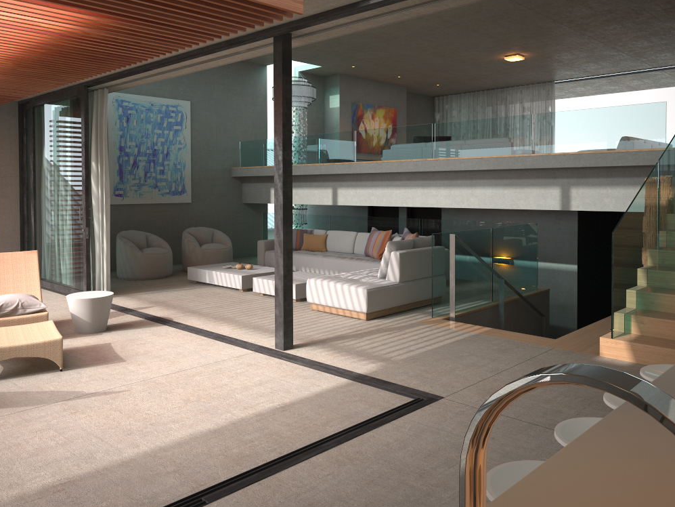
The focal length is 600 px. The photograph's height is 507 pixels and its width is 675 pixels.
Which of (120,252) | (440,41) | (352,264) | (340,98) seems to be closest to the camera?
(352,264)

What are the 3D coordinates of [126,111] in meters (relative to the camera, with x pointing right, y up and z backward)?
(-3.92, 2.64, -10.96)

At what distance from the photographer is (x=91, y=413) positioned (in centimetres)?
418

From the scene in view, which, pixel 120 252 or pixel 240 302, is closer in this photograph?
pixel 240 302

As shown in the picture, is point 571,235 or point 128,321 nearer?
point 128,321

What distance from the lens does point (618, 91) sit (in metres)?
16.9

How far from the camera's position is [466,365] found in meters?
5.17

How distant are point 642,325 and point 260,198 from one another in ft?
28.3

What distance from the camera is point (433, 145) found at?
1151cm

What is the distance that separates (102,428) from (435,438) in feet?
6.91

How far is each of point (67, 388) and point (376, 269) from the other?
4.44 m

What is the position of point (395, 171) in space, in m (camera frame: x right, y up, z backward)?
(0.95, 1.34, -9.70)

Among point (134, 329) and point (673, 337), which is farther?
point (134, 329)

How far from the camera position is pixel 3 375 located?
5.02 meters

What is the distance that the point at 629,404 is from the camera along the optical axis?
66.9 inches

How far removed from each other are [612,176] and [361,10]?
4.64 m

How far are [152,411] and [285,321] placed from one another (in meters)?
1.69

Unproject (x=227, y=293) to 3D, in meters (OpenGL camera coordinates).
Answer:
(-1.59, -0.57, -8.70)

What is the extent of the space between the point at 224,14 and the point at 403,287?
404 cm

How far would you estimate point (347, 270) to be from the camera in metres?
9.35

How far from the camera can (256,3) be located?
4012 millimetres

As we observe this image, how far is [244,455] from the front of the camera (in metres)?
3.53

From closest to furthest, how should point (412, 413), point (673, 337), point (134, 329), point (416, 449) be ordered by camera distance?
point (416, 449), point (412, 413), point (673, 337), point (134, 329)
